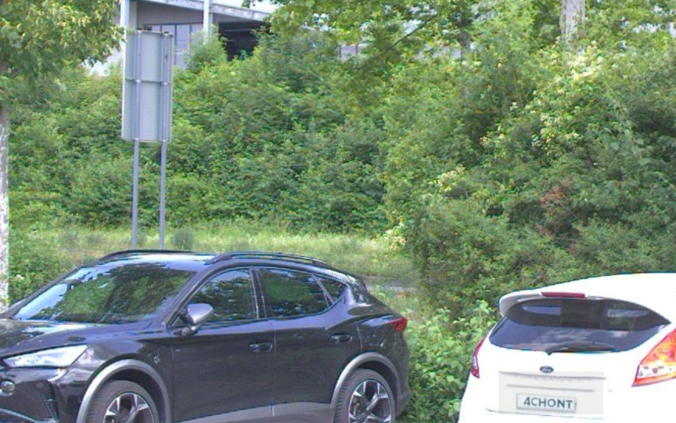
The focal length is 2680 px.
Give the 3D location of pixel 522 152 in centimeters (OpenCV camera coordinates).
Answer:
(183, -58, 2657)

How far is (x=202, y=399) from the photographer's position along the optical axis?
18281 mm

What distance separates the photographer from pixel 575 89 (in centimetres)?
2588

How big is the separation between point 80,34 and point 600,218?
23.2 ft

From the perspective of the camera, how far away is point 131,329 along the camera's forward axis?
1800 centimetres

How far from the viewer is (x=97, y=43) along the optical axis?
21154 millimetres

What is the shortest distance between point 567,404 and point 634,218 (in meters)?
10.9

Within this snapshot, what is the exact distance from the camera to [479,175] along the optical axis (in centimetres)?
2636

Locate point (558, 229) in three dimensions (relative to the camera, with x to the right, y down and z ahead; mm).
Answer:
(2137, 171, 25969)

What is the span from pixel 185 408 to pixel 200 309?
716 mm

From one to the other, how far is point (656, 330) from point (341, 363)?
5.06 metres

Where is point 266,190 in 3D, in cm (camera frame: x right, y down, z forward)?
(-209, -60, 7844)

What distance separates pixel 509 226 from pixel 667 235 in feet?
5.18

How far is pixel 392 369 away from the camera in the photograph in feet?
66.2

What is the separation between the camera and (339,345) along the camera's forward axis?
1950 centimetres

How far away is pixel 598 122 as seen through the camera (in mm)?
25935

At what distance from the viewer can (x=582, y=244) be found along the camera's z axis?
26090 millimetres
